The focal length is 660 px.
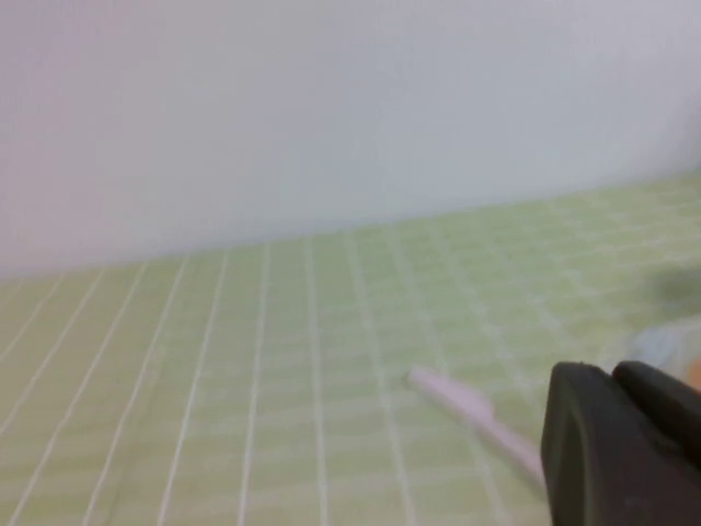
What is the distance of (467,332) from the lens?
493mm

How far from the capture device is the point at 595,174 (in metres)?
0.716

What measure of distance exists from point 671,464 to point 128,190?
0.651 m

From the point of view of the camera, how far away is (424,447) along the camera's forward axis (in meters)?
0.383

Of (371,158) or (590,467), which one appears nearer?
(590,467)

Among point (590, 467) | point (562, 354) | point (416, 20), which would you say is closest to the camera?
point (590, 467)

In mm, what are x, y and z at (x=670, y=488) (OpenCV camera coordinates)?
(34, 24, 73)

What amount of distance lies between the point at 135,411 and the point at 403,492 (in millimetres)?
205

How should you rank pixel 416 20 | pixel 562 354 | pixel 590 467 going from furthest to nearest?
pixel 416 20 → pixel 562 354 → pixel 590 467

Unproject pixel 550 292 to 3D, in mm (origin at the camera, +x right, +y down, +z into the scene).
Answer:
(158, 18, 533)

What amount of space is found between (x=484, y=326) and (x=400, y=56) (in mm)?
284

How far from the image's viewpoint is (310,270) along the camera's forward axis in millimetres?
642

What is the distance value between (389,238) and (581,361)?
29.1cm

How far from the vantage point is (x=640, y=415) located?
0.304 feet

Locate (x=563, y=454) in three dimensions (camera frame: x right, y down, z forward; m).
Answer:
(0.033, 0.029, 0.104)

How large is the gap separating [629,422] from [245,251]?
0.643m

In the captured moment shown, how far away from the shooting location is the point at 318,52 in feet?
2.040

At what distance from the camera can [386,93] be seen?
2.124ft

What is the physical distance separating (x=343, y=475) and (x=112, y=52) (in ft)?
1.440

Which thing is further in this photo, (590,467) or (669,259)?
(669,259)

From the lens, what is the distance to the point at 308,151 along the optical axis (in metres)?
0.667

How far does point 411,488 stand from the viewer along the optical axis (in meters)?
0.356
